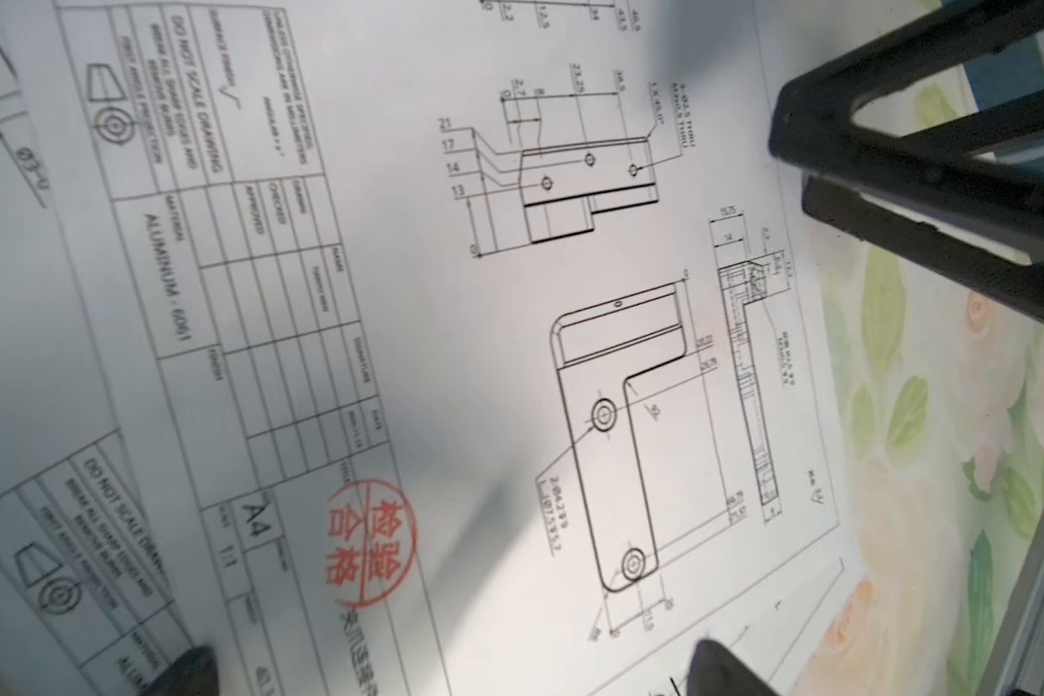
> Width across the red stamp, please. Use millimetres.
19 millimeters
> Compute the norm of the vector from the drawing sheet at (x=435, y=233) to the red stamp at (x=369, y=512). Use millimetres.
58 millimeters
